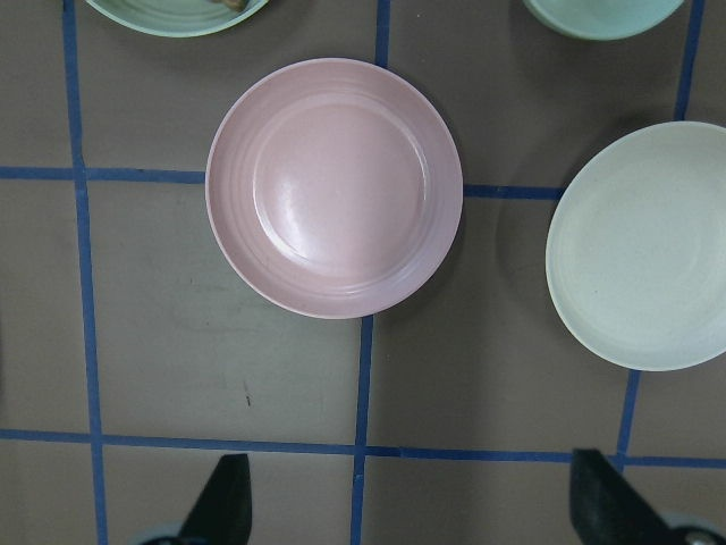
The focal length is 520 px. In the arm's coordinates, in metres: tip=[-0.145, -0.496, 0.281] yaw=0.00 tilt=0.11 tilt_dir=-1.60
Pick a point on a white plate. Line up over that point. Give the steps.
White plate: pixel (636, 241)
Spot straight below the gripper: (381, 267)
Error right in the image ~ 0.214 m
Error up in the image ~ 0.021 m
Image right, in the arm's axes = (cos(yaw), sin(yaw)) = (cos(0.00), sin(0.00)) = (1.000, 0.000)
Image up, in the arm's axes = (-sin(yaw), cos(yaw)) = (0.000, 1.000)
Move = error right * image right + error up * image up = 0.214 * (1.000, 0.000) + 0.021 * (0.000, 1.000) = (0.214, 0.021) m
Goal = tip + move = (-0.145, -0.496) + (0.214, 0.021) = (0.069, -0.475) m
Length of the move = sqrt(0.214**2 + 0.021**2) = 0.215 m
Lined up already (within 0.02 m)? 0.215 >= 0.02, so no
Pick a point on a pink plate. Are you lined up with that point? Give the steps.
Pink plate: pixel (334, 169)
Spot straight below the gripper: (381, 267)
Error right in the image ~ -0.039 m
Error up in the image ~ 0.083 m
Image right, in the arm's axes = (cos(yaw), sin(yaw)) = (cos(0.00), sin(0.00)) = (1.000, 0.000)
Image up, in the arm's axes = (-sin(yaw), cos(yaw)) = (0.000, 1.000)
Move = error right * image right + error up * image up = -0.039 * (1.000, 0.000) + 0.083 * (0.000, 1.000) = (-0.039, 0.083) m
Goal = tip + move = (-0.145, -0.496) + (-0.039, 0.083) = (-0.184, -0.413) m
Length of the move = sqrt((-0.039)**2 + 0.083**2) = 0.092 m
Lined up (within 0.02 m)? 0.092 >= 0.02, so no
